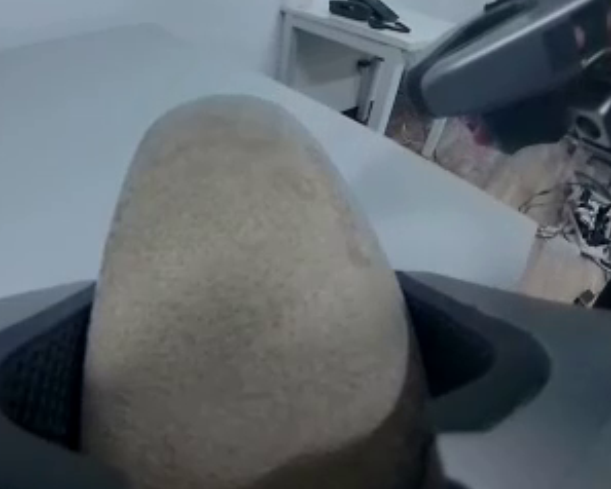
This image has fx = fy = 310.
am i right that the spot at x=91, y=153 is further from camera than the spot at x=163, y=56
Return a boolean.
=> False
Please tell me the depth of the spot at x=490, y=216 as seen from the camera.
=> Around 33.7 cm.
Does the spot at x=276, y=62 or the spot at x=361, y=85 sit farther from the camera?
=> The spot at x=361, y=85 sits farther back.
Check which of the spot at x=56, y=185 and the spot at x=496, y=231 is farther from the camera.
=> I'd go with the spot at x=496, y=231.
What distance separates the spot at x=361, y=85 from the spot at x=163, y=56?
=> 131.8 cm or so.
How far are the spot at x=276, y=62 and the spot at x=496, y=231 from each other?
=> I get 114.1 cm.
